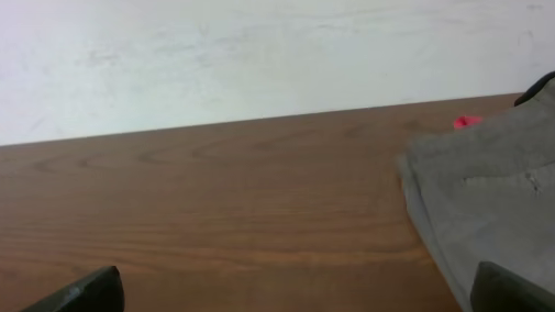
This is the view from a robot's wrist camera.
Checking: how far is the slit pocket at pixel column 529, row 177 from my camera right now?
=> 331 millimetres.
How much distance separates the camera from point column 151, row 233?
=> 400 millimetres.
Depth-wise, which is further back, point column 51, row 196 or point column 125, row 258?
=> Point column 51, row 196.
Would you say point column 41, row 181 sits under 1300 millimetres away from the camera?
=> Yep.
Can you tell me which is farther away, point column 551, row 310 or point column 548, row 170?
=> Point column 548, row 170.
